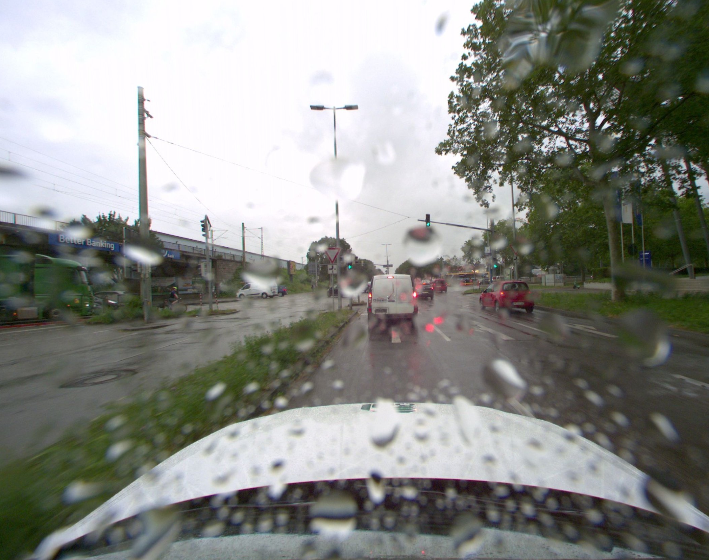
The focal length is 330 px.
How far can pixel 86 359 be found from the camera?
29.0 ft

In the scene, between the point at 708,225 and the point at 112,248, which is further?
the point at 112,248

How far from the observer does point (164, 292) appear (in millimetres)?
49812

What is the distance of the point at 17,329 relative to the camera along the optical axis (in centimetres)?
1971

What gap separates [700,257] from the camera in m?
8.40

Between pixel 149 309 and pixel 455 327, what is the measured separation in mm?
17049

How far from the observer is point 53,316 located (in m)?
20.6

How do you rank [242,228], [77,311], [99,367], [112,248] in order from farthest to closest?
[242,228] > [112,248] > [77,311] > [99,367]

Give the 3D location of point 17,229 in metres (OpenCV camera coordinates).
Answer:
(-24.07, -3.60, 26.00)

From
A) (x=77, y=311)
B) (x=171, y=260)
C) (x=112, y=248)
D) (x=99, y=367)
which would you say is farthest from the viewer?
(x=171, y=260)

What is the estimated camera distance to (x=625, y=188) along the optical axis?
48.6ft

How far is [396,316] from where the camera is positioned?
10.6 metres

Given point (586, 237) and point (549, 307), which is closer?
point (549, 307)

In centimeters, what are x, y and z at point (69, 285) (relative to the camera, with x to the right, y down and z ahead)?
(-1667, 32, 2106)

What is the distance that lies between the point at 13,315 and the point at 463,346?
24.6 metres

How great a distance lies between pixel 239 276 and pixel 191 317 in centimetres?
4019

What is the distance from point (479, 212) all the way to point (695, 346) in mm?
16029

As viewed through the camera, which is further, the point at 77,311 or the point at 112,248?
the point at 112,248

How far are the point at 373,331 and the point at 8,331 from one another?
838 inches

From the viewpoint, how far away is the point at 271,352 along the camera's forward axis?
5053 millimetres

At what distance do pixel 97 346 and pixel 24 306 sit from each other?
14.6 metres

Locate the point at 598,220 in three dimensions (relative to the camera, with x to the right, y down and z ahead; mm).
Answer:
(31258, -7549, 39032)

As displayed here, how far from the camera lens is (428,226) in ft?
73.0
